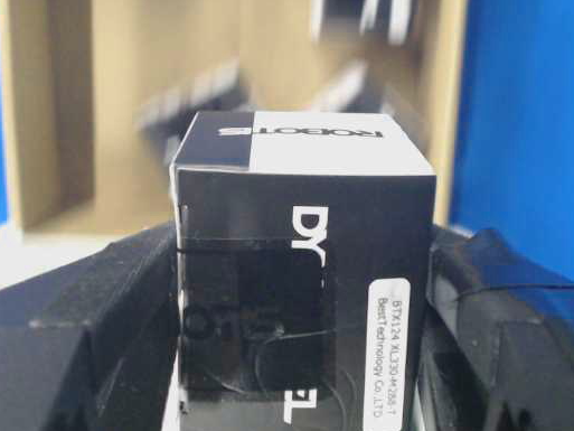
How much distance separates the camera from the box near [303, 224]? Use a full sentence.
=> The distance from the camera to the box near [303, 224] is 116 mm.
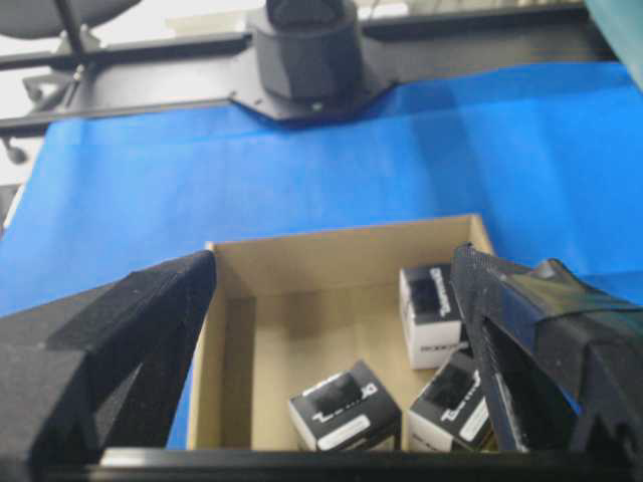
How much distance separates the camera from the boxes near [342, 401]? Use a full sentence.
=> The distance from the camera to the boxes near [342, 401] is 424 mm.
